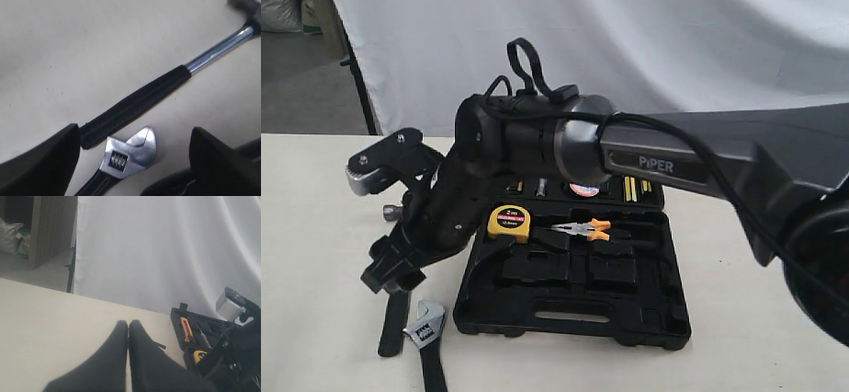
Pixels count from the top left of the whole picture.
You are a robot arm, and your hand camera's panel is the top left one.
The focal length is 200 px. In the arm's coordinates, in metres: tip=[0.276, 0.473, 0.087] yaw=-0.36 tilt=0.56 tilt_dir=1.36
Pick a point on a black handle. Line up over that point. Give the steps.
Black handle: pixel (101, 182)
Where the gripper would land: (137, 138)
Offset right in the picture ≈ -0.036 m
Offset up in the picture ≈ -0.041 m
Picture right, in the arm's axes = (cos(yaw), sin(yaw)) = (cos(-0.36), sin(-0.36)) = (0.936, -0.352)
Picture up, in the arm's axes = (-sin(yaw), cos(yaw)) = (0.352, 0.936)
Move = offset right × picture right + offset up × picture up = -0.036 × (0.936, -0.352) + (-0.041) × (0.352, 0.936) = (-0.048, -0.026) m
Target = tip + move = (0.276, 0.473) + (-0.048, -0.026) = (0.228, 0.447) m
Length of the move = √((-0.048)² + (-0.026)²) = 0.055 m
Lined up already (within 0.02 m)? 0.055 ≥ 0.02, so no
